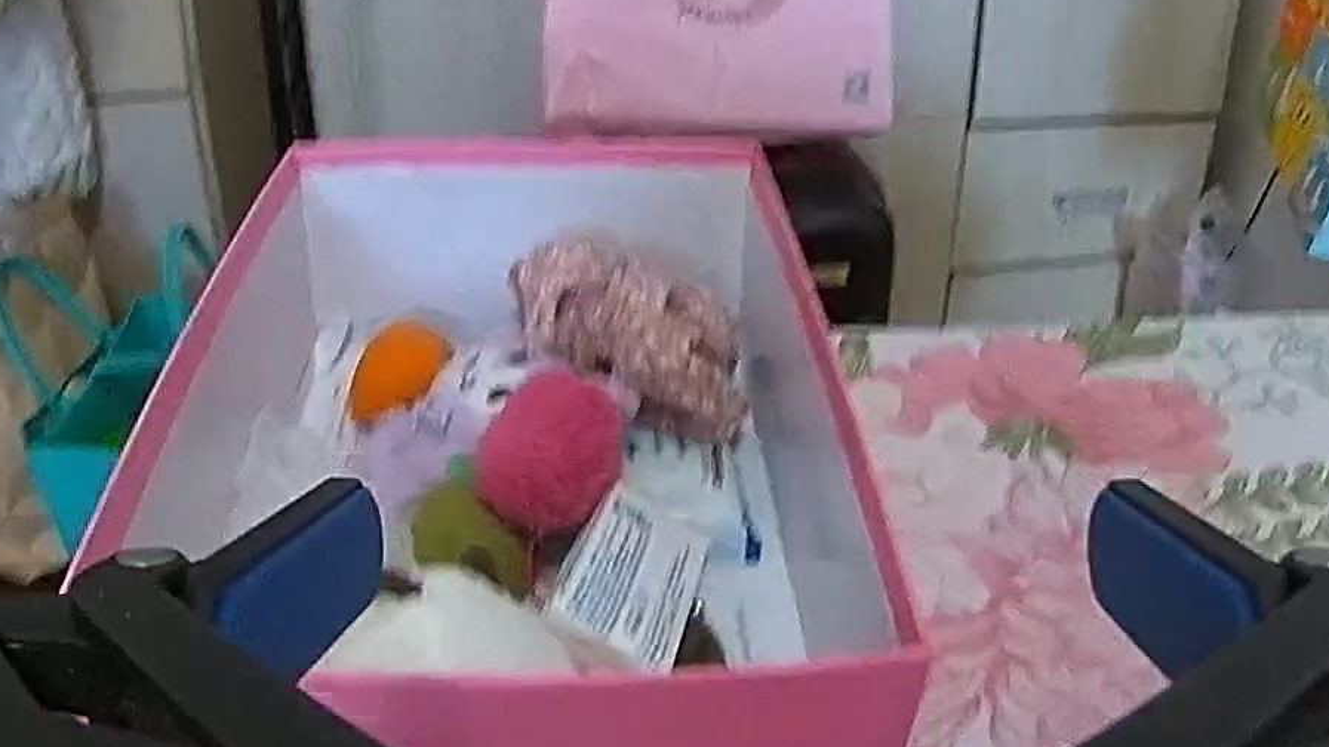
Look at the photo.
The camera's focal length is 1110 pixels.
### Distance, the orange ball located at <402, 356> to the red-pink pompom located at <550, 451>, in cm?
12.0

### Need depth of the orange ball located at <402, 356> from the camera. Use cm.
45.0

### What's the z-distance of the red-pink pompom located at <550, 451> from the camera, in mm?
360

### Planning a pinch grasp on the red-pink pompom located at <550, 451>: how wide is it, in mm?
46

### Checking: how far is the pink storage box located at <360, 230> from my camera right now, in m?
0.474

